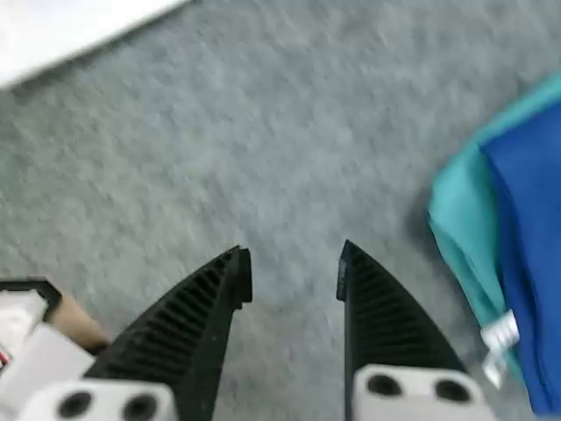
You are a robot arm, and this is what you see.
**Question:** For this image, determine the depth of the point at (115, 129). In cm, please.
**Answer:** Around 18.1 cm.

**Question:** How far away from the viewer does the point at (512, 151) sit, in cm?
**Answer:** The camera is 15.0 cm from the point at (512, 151).

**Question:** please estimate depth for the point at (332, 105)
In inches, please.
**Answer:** The camera is 6.9 in from the point at (332, 105).

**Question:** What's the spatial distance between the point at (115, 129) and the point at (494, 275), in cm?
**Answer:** roughly 18.7 cm

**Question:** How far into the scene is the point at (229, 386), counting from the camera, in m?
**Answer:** Estimated at 0.250 m.

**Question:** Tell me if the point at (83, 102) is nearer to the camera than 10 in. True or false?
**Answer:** true

